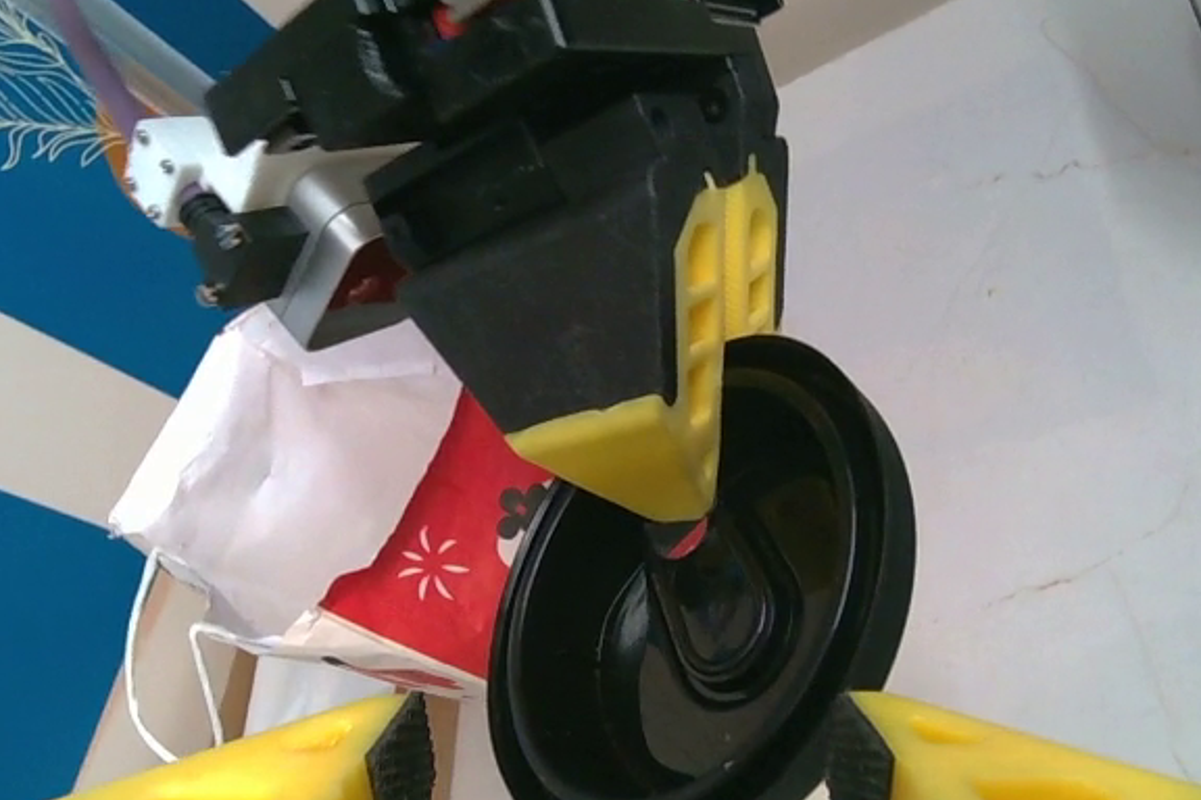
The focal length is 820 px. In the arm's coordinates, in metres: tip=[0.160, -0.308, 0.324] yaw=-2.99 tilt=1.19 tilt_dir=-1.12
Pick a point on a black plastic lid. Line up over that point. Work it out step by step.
Black plastic lid: pixel (739, 619)
Spot straight below the gripper: (751, 780)
Offset right in the image ≈ -0.009 m
Offset up in the image ≈ 0.032 m
Image right, in the arm's axes = (cos(yaw), sin(yaw)) = (cos(-2.99), sin(-2.99)) = (-0.989, -0.151)
Image up, in the arm's axes = (-sin(yaw), cos(yaw)) = (0.151, -0.989)
Move = offset right × image right + offset up × image up = -0.009 × (-0.989, -0.151) + 0.032 × (0.151, -0.989) = (0.014, -0.030) m
Goal = tip + move = (0.160, -0.308) + (0.014, -0.030) = (0.174, -0.338) m
Distance to move = √(0.014² + (-0.030)²) = 0.033 m
Lined up already (within 0.02 m)? 0.033 ≥ 0.02, so no
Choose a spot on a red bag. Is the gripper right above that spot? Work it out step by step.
Red bag: pixel (447, 536)
Spot straight below the gripper: (751, 780)
Offset right in the image ≈ -0.130 m
Offset up in the image ≈ 0.104 m
Image right, in the arm's axes = (cos(yaw), sin(yaw)) = (cos(-2.99), sin(-2.99)) = (-0.989, -0.151)
Image up, in the arm's axes = (-sin(yaw), cos(yaw)) = (0.151, -0.989)
Move = offset right × image right + offset up × image up = -0.130 × (-0.989, -0.151) + 0.104 × (0.151, -0.989) = (0.144, -0.083) m
Goal = tip + move = (0.160, -0.308) + (0.144, -0.083) = (0.304, -0.391) m
Distance to move = √(0.144² + (-0.083)²) = 0.166 m
Lined up (within 0.02 m)? 0.166 ≥ 0.02, so no
